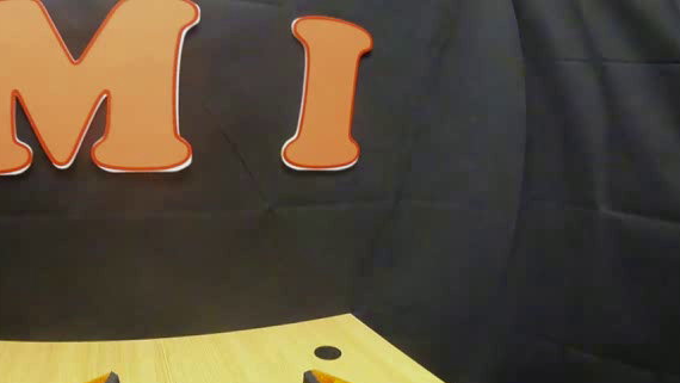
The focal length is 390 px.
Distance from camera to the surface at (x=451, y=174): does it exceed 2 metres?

no

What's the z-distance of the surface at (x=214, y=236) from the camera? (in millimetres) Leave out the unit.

613

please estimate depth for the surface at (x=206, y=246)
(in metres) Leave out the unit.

0.611

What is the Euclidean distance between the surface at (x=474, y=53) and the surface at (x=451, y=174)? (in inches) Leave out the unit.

13.0

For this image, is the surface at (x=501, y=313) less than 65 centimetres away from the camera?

no

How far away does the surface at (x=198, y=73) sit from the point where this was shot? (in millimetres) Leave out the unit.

522

